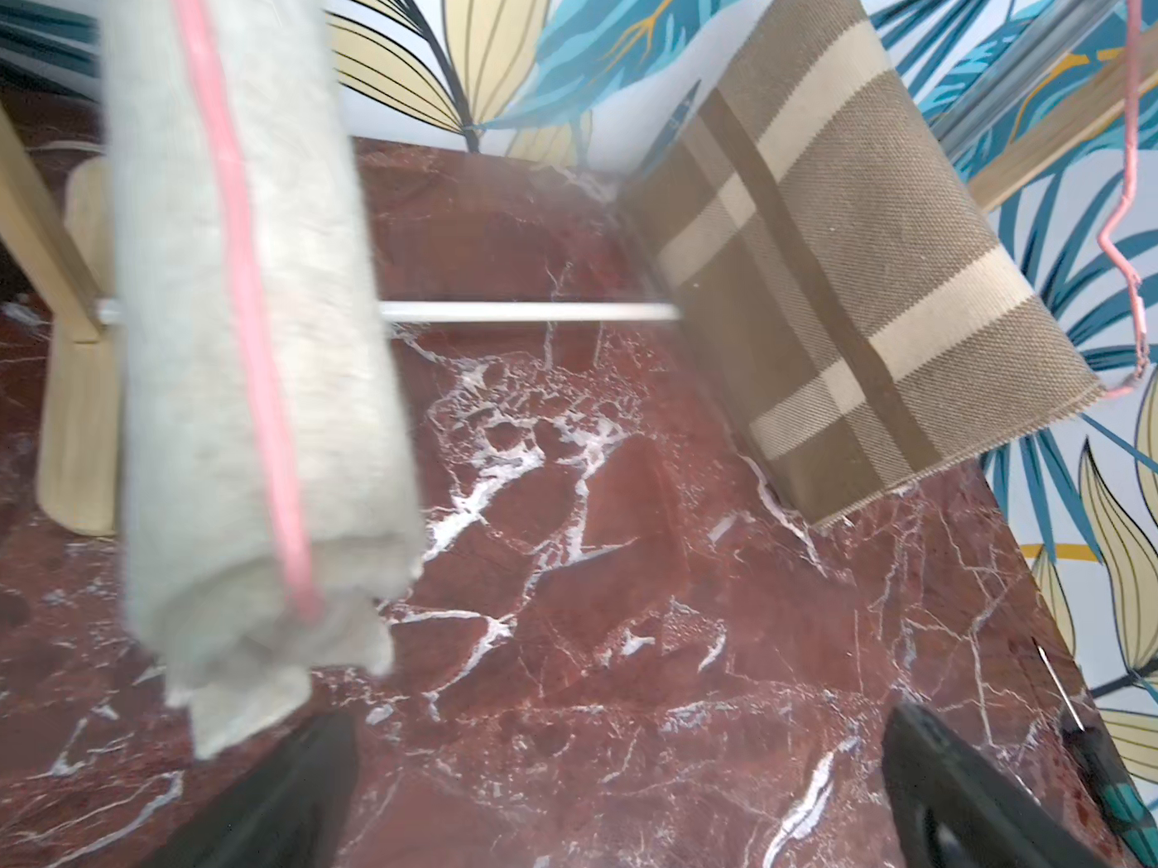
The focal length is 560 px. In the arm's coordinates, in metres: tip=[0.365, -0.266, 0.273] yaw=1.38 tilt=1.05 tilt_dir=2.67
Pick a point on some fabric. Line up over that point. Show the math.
Fabric: pixel (873, 328)
Where the gripper would land: (406, 743)
Offset right in the picture ≈ 0.230 m
Offset up in the picture ≈ 0.220 m
Picture right, in the arm's axes = (cos(yaw), sin(yaw)) = (cos(1.38), sin(1.38)) = (0.190, 0.982)
Picture up, in the arm's axes = (-sin(yaw), cos(yaw)) = (-0.982, 0.190)
Move = offset right × picture right + offset up × picture up = 0.230 × (0.190, 0.982) + 0.220 × (-0.982, 0.190) = (-0.172, 0.268) m
Goal = tip + move = (0.365, -0.266) + (-0.172, 0.268) = (0.193, 0.002) m
Distance to move = √((-0.172)² + 0.268²) = 0.318 m
Lined up before the move (within 0.02 m)? 0.318 ≥ 0.02, so no
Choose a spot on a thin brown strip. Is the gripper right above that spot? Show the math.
Thin brown strip: pixel (718, 115)
Where the gripper would land: (406, 743)
Offset right in the picture ≈ 0.136 m
Offset up in the picture ≈ 0.386 m
Picture right, in the arm's axes = (cos(yaw), sin(yaw)) = (cos(1.38), sin(1.38)) = (0.190, 0.982)
Picture up, in the arm's axes = (-sin(yaw), cos(yaw)) = (-0.982, 0.190)
Move = offset right × picture right + offset up × picture up = 0.136 × (0.190, 0.982) + 0.386 × (-0.982, 0.190) = (-0.353, 0.207) m
Goal = tip + move = (0.365, -0.266) + (-0.353, 0.207) = (0.012, -0.059) m
Distance to move = √((-0.353)² + 0.207²) = 0.409 m
Lined up (within 0.02 m)? 0.409 ≥ 0.02, so no
